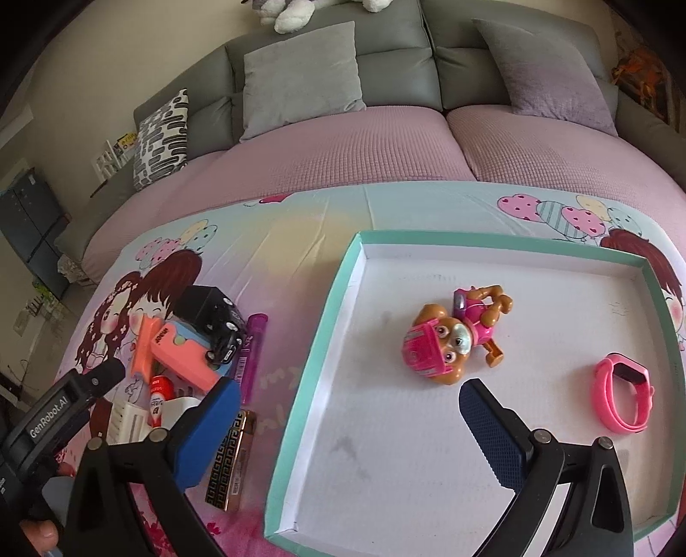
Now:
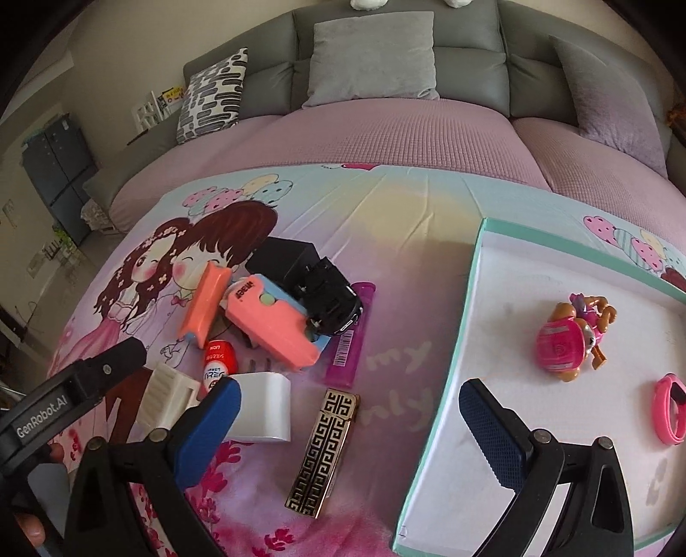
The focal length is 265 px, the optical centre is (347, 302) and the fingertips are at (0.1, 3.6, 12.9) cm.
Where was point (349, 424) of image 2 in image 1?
[242, 434]
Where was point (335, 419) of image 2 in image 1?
[232, 431]
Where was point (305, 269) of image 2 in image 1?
[212, 309]
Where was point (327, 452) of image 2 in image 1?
[227, 456]
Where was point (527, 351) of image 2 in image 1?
[400, 358]
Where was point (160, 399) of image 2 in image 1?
[118, 426]
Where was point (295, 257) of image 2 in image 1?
[203, 301]
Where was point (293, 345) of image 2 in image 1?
[198, 374]
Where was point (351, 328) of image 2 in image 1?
[243, 356]
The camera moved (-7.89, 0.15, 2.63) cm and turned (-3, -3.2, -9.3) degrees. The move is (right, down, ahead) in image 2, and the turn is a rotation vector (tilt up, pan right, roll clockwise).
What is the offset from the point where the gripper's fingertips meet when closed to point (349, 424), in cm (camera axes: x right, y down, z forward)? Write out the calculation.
Match in image 1: (242, 434)
Lens distortion: too large to triangulate
Depth by eye ≈ 13.8 cm
Right of the camera ≈ 0.1 cm
Down from the camera ≈ 6.9 cm
Offset = (right, down, depth) − fingertips = (0.1, 6.9, 13.8) − (0.1, 3.6, 12.9) = (0.0, 3.3, 0.9) cm
Would closing now pinch that exact spot? no
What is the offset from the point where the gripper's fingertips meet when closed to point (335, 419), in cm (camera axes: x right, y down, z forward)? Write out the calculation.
Match in image 1: (232, 431)
Lens distortion: too large to triangulate
Depth by eye ≈ 14.1 cm
Right of the camera ≈ -0.7 cm
Down from the camera ≈ 6.7 cm
Offset = (right, down, depth) − fingertips = (-0.7, 6.7, 14.1) − (0.1, 3.6, 12.9) = (-0.8, 3.1, 1.2) cm
Would closing now pinch that exact spot? no
